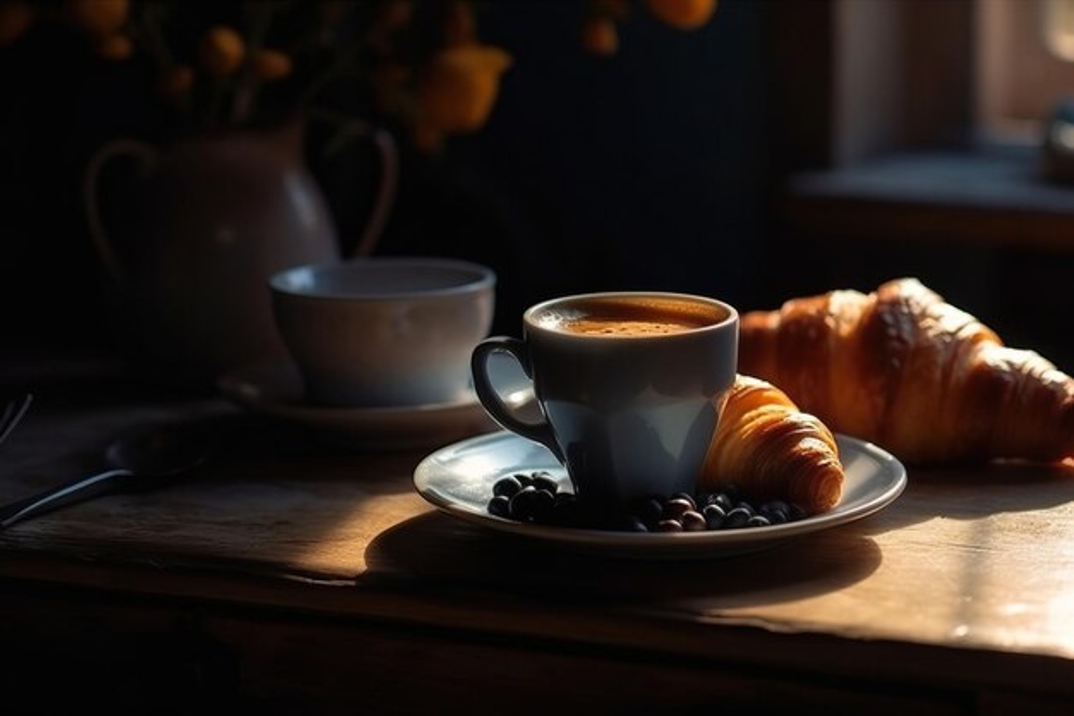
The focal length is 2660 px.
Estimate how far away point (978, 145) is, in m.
1.506
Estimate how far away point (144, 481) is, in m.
1.056
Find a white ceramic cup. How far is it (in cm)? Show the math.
Position in the image: (385, 328)
Edge pixels: (278, 330), (491, 325)
Size in pixels = √((491 − 278)² + (330 − 325)²) = 213 px
Physical size ≈ 8.9 cm
Depth = focal length × physical size ÷ size in pixels = 2660 × 8.9 ÷ 213 = 111.1 cm
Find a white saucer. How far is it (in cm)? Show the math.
Position in the image: (513, 452)
Edge pixels: (417, 490), (887, 503)
Size in pixels = √((887 − 417)² + (503 − 490)²) = 470 px
Physical size ≈ 17.4 cm
Depth = focal length × physical size ÷ size in pixels = 2660 × 17.4 ÷ 470 = 98.5 cm
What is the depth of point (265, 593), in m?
0.952
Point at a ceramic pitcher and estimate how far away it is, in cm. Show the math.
Position in the image: (218, 241)
Edge pixels: (132, 309), (366, 127)
Size in pixels = √((366 − 132)² + (309 − 127)²) = 296 px
Physical size ≈ 13.6 cm
Depth = focal length × physical size ÷ size in pixels = 2660 × 13.6 ÷ 296 = 122.2 cm
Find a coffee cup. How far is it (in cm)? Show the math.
Position in the image: (620, 388)
Edge pixels: (479, 395), (733, 382)
Size in pixels = √((733 − 479)² + (395 − 382)²) = 254 px
Physical size ≈ 9.1 cm
Depth = focal length × physical size ÷ size in pixels = 2660 × 9.1 ÷ 254 = 95.3 cm
